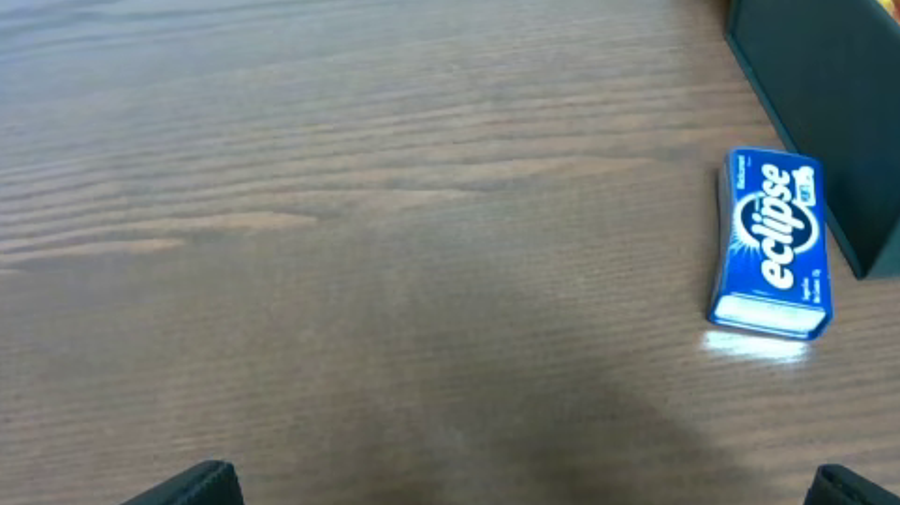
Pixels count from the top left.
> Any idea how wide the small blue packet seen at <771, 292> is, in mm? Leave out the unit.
37
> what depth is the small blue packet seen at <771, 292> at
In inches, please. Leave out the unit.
8.3
